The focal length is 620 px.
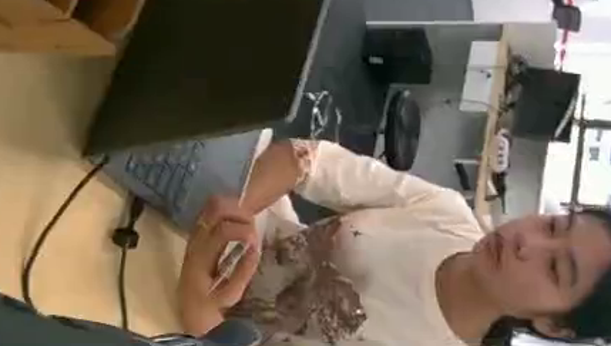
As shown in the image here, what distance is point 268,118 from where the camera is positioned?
373 mm

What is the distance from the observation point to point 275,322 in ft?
3.245

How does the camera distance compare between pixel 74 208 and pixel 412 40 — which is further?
pixel 412 40

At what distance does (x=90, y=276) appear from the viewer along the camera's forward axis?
55.7 centimetres

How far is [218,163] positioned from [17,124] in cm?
26.8

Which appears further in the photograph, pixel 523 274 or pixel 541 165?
pixel 541 165

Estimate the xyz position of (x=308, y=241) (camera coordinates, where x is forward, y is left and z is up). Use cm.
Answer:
(104.1, -0.6, -11.7)

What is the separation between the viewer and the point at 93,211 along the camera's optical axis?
554mm

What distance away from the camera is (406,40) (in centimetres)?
308.9

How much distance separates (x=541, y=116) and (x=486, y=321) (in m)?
2.323

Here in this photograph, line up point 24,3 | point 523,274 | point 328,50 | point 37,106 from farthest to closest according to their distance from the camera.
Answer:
point 328,50
point 523,274
point 37,106
point 24,3

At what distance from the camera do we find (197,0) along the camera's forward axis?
20.24 inches

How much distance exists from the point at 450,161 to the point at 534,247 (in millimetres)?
2137

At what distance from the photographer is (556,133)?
2.943 meters

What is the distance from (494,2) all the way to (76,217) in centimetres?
525.6

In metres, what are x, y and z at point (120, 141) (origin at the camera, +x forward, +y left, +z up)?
(0.495, 0.145, 0.024)

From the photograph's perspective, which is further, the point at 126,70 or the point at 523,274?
the point at 523,274

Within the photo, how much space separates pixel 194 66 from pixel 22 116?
0.138 m

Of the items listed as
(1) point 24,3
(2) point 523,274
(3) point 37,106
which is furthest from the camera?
(2) point 523,274

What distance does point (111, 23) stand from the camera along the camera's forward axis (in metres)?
0.377

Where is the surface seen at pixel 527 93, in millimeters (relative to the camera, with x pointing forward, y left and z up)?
(3014, -1096, 391)

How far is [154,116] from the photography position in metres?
0.473

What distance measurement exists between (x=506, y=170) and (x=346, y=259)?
213.0 cm
